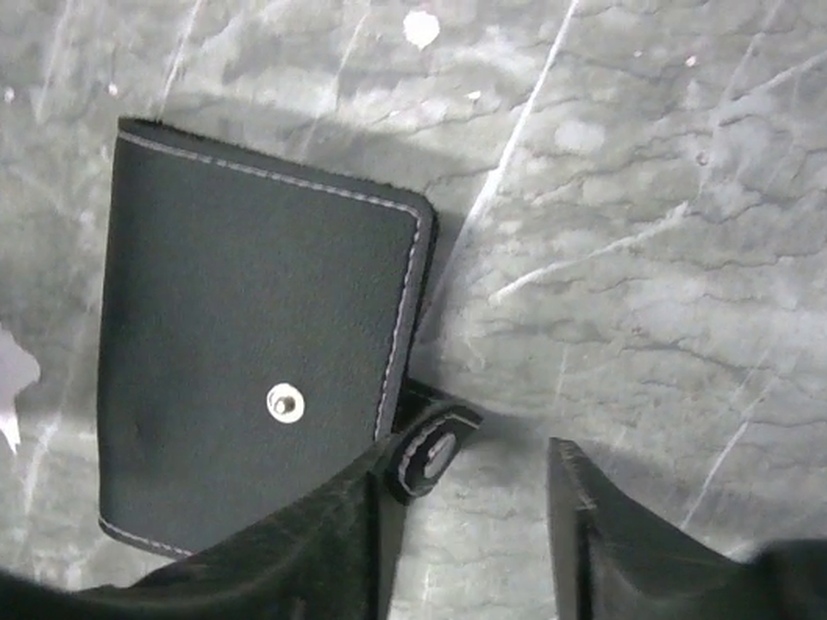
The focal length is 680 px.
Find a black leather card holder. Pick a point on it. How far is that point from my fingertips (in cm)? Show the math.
Where the fingertips would meet: pixel (476, 457), depth ≈ 14.9 cm
Black leather card holder: pixel (268, 258), depth ≈ 14.8 cm
Ahead = object depth - fingertip depth = 14.8 - 14.9 = -0.1 cm
Right of the fingertips ≈ -4.5 cm
Down from the fingertips ≈ -4.3 cm
Straight-line distance = √(ahead² + right² + down²) = √((-0.1)² + (-4.5)² + (-4.3)²) = 6.2 cm
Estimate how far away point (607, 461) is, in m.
0.162
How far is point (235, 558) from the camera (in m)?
0.083
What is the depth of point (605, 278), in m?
0.149
